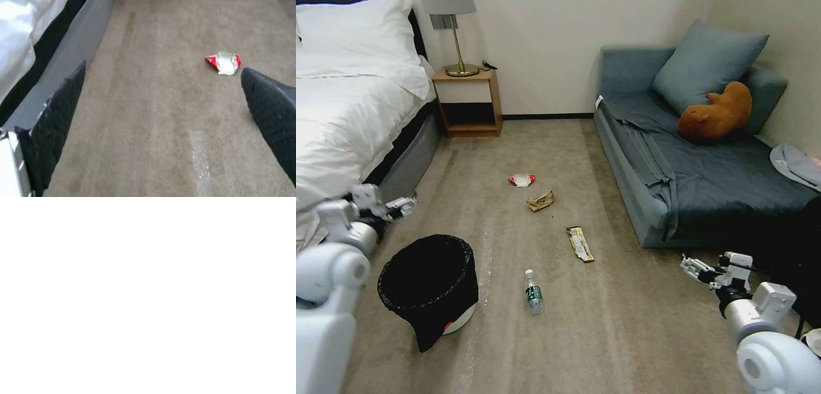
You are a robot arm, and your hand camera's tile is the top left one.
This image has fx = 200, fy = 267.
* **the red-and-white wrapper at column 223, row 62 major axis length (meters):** 0.15
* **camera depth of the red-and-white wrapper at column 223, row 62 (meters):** 0.95
